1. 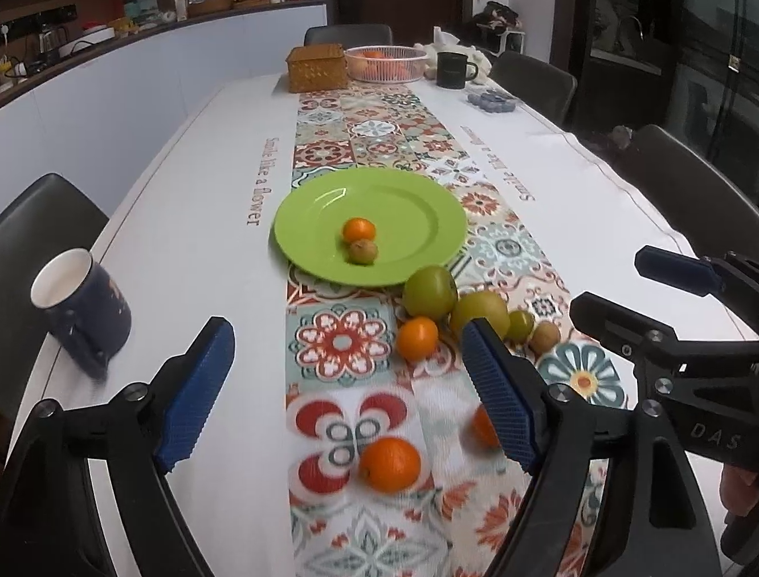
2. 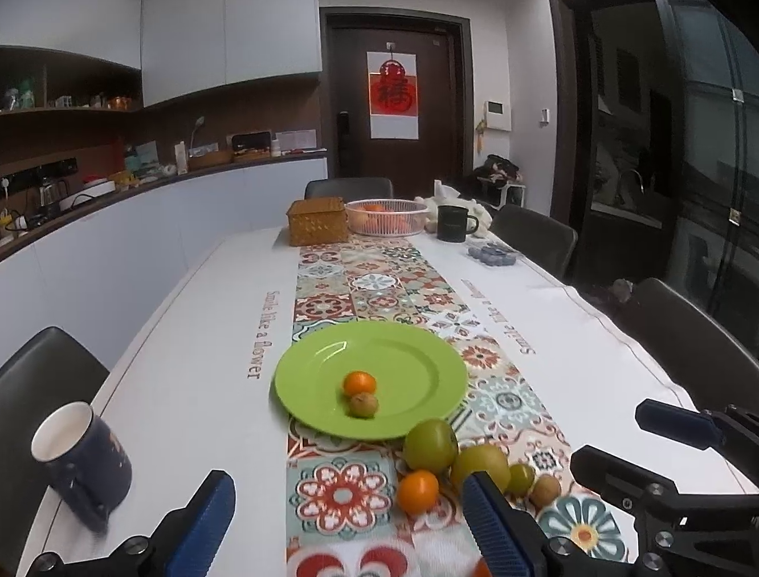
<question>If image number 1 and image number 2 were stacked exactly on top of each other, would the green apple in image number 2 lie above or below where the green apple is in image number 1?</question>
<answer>Below.</answer>
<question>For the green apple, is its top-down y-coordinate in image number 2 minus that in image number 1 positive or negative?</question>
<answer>Positive.</answer>
